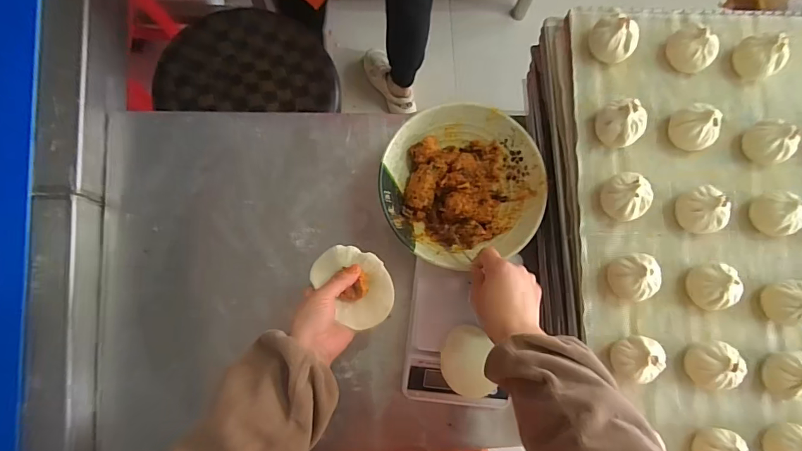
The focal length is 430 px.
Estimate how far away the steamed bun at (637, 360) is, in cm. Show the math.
Edge pixels: (608, 360), (666, 360)
Real span ≈ 6.6 cm
Span in the image = 666 − 608 = 58 px
Distance = focal length × real span ÷ span in the image = 430 × 6.6 ÷ 58 = 48.9 cm
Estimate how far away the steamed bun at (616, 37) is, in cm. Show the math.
Edge pixels: (587, 39), (639, 39)
Real span ≈ 6.4 cm
Span in the image = 639 − 587 = 52 px
Distance = focal length × real span ÷ span in the image = 430 × 6.4 ÷ 52 = 52.9 cm
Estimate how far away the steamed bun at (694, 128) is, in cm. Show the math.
Edge pixels: (665, 127), (721, 127)
Real span ≈ 6.7 cm
Span in the image = 721 − 665 = 56 px
Distance = focal length × real span ÷ span in the image = 430 × 6.7 ÷ 56 = 51.4 cm
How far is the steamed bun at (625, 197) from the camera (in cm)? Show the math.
Edge pixels: (597, 196), (653, 196)
Real span ≈ 6.6 cm
Span in the image = 653 − 597 = 56 px
Distance = focal length × real span ÷ span in the image = 430 × 6.6 ÷ 56 = 50.7 cm
